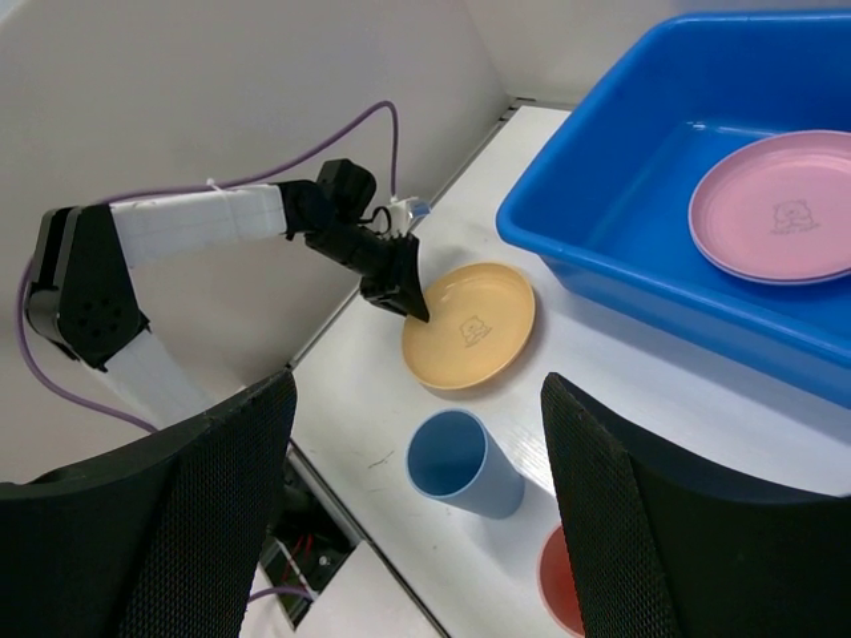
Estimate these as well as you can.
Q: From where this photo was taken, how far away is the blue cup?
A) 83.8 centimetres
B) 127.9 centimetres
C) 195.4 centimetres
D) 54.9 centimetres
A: D)
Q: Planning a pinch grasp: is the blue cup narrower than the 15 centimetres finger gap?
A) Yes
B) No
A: A)
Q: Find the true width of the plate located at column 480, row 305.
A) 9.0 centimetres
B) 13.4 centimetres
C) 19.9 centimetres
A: C)
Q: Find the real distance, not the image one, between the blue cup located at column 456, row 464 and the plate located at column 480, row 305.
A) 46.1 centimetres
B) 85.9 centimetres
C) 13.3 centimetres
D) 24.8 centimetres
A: D)
